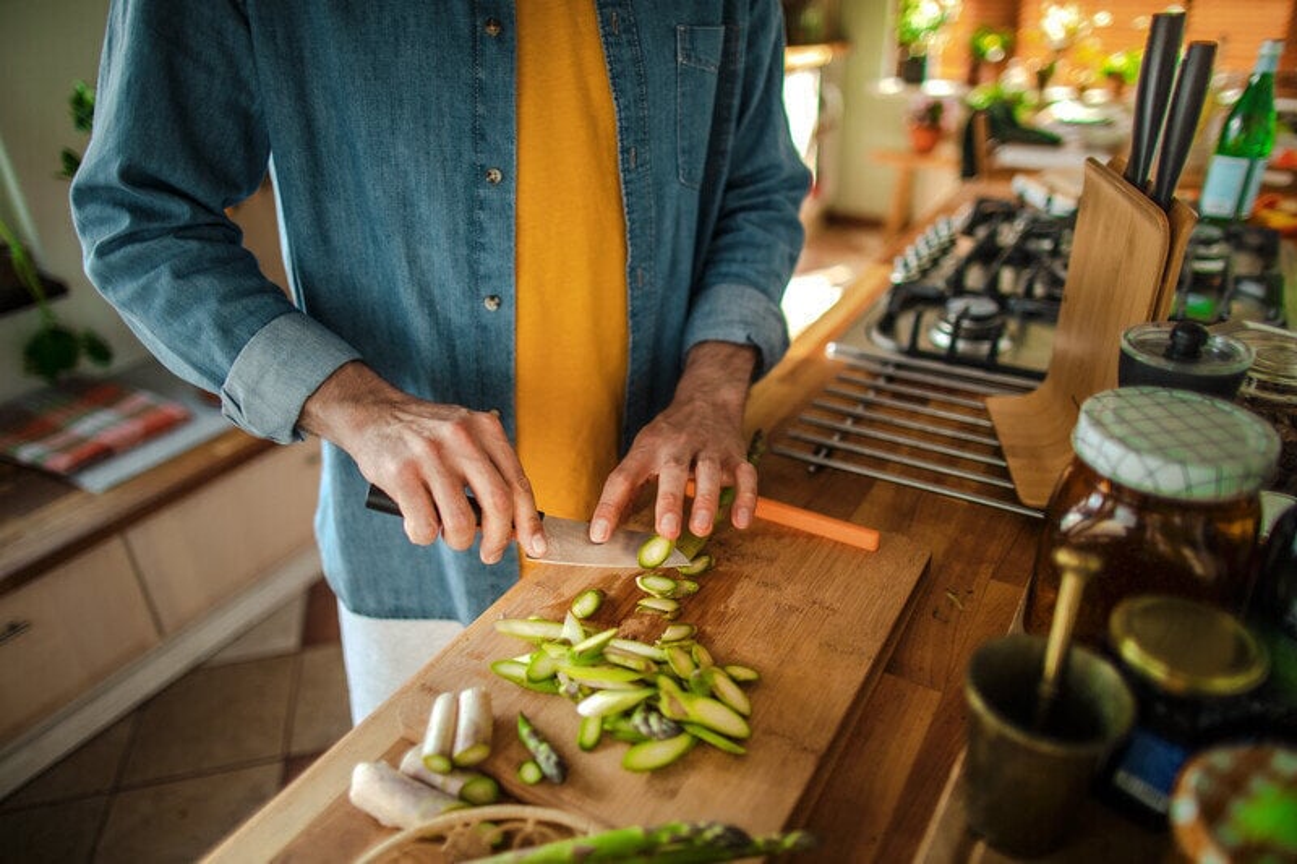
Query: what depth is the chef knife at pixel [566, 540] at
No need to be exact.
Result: 72 centimetres
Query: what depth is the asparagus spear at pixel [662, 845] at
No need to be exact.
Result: 48 centimetres
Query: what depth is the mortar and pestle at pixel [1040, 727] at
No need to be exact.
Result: 49 centimetres
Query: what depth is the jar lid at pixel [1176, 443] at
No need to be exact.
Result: 51 centimetres
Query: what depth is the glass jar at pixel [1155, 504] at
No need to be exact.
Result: 53 centimetres
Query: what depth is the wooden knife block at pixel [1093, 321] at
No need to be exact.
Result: 80 centimetres
